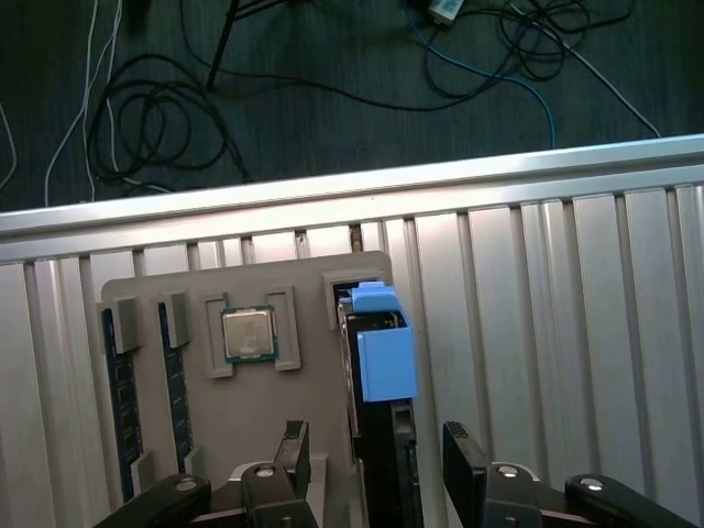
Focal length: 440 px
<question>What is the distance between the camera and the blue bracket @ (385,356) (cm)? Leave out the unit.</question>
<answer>16.1</answer>
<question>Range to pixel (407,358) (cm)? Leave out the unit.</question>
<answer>16.2</answer>
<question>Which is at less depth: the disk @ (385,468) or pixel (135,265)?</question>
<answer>disk @ (385,468)</answer>
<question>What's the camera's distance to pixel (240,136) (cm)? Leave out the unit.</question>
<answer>115.8</answer>
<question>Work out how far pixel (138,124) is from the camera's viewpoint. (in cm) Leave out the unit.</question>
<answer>116.0</answer>
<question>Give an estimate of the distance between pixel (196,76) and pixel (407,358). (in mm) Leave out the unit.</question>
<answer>1219</answer>
